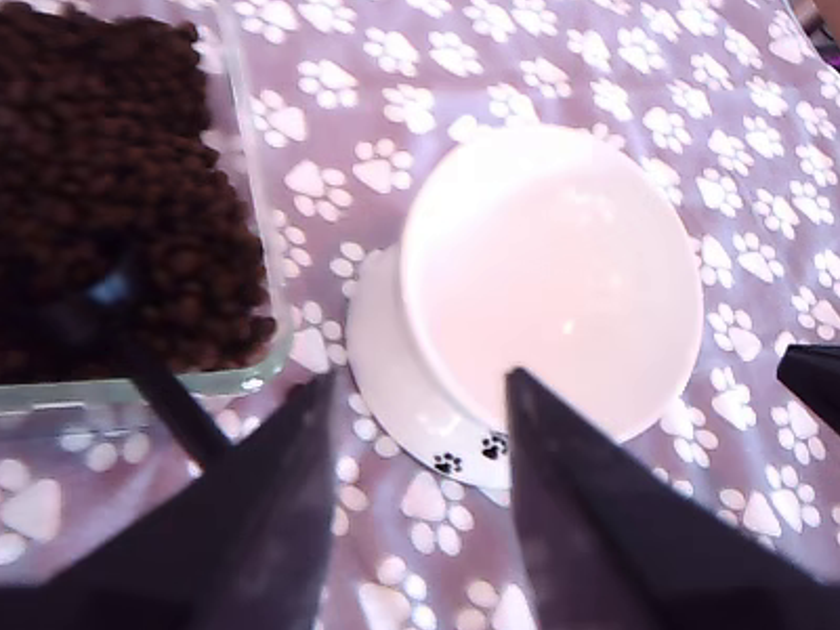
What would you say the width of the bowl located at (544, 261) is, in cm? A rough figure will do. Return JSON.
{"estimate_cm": 15}
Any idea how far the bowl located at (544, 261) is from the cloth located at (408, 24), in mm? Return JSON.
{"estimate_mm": 185}
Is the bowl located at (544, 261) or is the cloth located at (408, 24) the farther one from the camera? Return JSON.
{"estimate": "cloth"}
